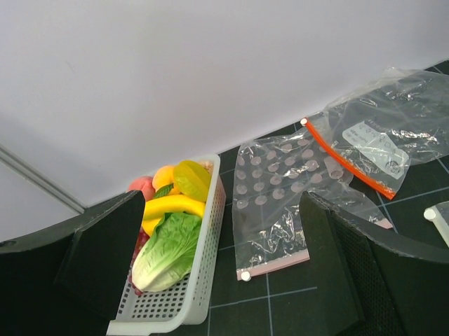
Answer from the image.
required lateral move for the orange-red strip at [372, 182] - right
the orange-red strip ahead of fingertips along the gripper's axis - 19.4 centimetres
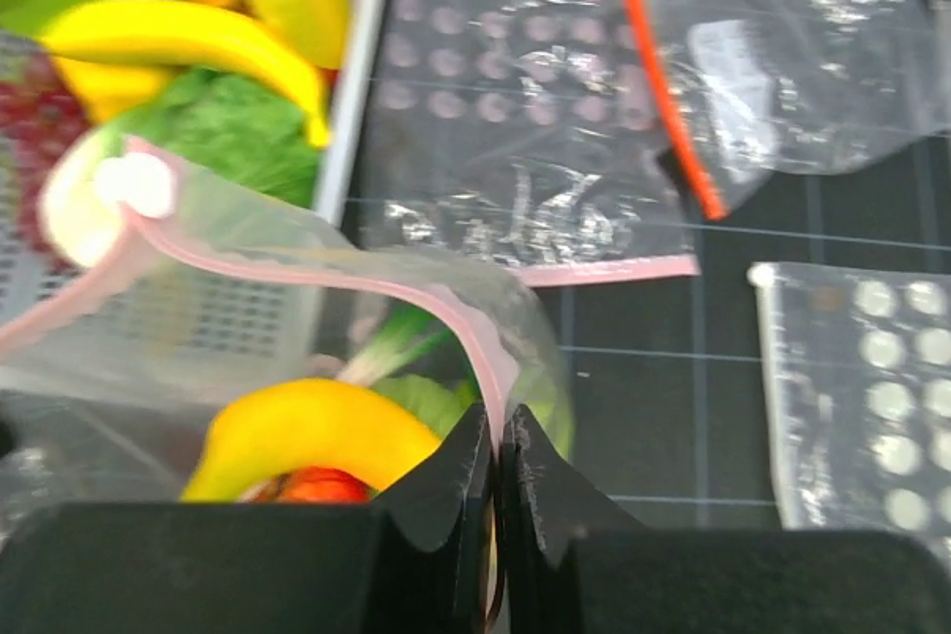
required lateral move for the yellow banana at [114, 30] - left
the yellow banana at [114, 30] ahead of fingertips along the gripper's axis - 28.6 centimetres
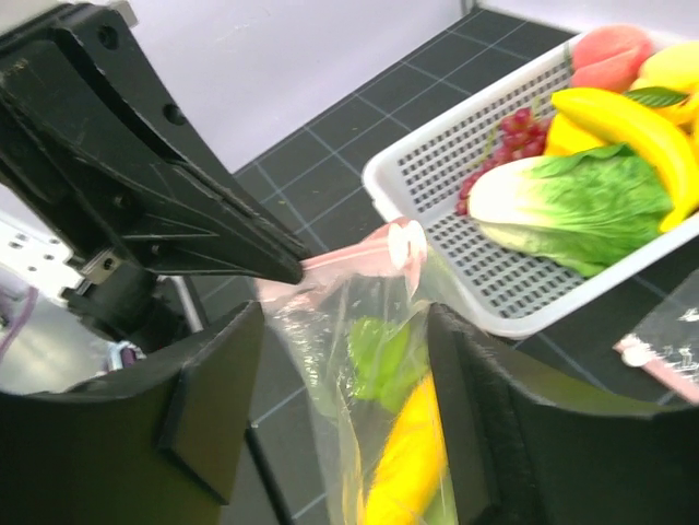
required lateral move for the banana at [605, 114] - right
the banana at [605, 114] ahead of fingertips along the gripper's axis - 26.4 centimetres
